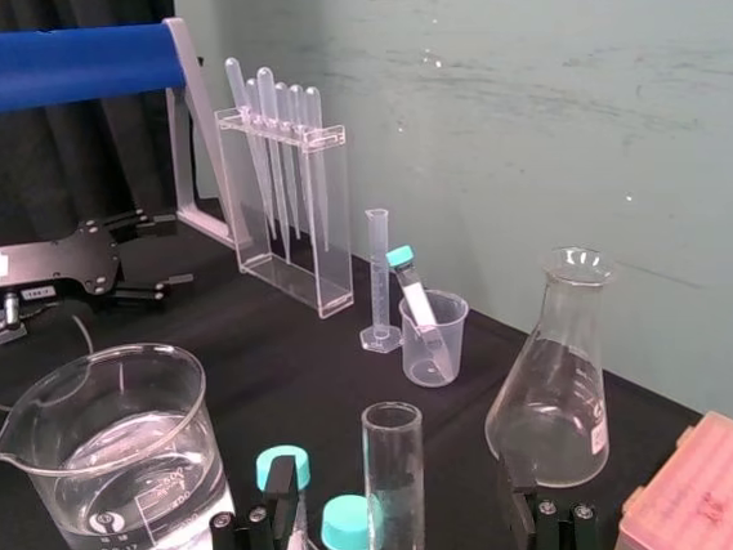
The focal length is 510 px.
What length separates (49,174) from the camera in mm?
979

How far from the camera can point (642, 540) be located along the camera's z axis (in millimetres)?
249

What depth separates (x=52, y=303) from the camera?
38.3 centimetres

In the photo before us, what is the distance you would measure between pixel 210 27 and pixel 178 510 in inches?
48.06

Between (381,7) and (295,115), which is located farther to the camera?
(381,7)

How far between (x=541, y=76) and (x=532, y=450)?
0.497m

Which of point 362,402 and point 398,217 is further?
point 398,217

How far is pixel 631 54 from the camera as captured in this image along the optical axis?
559 mm

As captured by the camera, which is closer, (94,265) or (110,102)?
(94,265)

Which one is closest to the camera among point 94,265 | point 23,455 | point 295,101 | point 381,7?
point 23,455

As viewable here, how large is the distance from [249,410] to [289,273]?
0.715ft

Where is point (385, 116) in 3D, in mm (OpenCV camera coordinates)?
(33, -271, 876)

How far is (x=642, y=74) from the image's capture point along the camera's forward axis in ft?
1.830

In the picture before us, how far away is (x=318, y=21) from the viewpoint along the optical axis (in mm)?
919

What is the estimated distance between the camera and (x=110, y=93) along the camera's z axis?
54.3cm

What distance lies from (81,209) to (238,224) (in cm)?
56.7

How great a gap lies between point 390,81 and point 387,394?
1.946ft

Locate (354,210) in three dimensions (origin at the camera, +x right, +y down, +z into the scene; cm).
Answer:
(-2.3, -13.0, 103.2)

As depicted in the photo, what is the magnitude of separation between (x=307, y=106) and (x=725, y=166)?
1.429ft

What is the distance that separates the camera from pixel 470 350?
0.464 meters

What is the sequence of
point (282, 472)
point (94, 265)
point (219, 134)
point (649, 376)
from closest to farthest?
point (282, 472) < point (94, 265) < point (219, 134) < point (649, 376)

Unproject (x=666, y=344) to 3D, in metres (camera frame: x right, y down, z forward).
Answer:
(0.383, 0.089, 0.638)

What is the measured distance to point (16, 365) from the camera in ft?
1.533
